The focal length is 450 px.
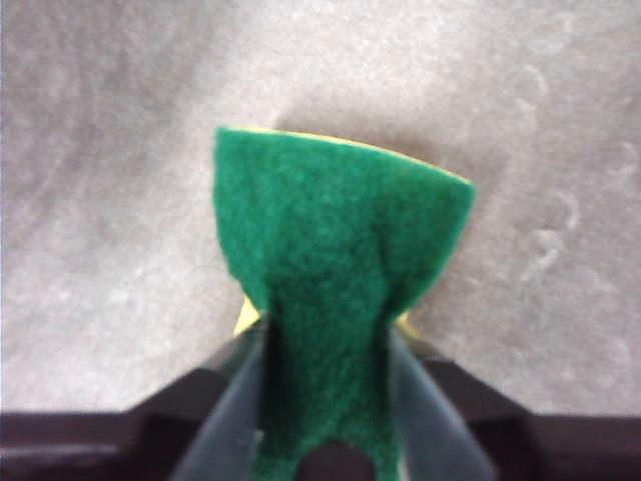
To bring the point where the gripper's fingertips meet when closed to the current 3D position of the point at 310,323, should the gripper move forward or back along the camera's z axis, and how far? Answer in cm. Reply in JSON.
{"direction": "back", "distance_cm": 2.0}

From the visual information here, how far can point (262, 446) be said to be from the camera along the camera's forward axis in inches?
4.48

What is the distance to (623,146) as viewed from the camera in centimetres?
13.5

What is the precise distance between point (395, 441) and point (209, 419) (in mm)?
54

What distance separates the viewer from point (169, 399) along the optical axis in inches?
3.29

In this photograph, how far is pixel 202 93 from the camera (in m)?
0.15

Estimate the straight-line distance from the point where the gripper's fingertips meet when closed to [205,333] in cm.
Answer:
4.2

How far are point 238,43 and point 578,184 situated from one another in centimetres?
11.4

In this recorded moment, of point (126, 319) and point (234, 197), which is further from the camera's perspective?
point (126, 319)

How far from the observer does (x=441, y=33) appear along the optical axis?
14.0cm

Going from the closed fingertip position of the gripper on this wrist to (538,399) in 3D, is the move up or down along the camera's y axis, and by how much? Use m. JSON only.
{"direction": "down", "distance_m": 0.022}

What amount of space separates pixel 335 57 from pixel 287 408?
0.10 metres

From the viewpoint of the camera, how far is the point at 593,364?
5.30 inches

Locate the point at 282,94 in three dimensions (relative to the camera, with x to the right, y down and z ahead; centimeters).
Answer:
(-1.5, -4.6, 14.5)

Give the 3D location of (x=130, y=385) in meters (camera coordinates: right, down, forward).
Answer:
(-0.065, 0.048, 0.149)

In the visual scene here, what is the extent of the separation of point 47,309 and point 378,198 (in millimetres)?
118

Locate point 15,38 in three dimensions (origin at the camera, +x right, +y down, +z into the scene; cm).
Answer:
(-10.6, -6.8, 15.3)

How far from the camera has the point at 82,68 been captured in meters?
0.15

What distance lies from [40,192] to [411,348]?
131mm

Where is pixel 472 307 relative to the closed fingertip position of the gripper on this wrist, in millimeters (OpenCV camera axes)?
(44, -5, 5)

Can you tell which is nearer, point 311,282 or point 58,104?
point 311,282

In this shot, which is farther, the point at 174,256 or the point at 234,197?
the point at 174,256

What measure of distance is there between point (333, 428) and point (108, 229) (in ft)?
0.32

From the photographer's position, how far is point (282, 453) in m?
0.11

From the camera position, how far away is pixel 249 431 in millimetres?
106
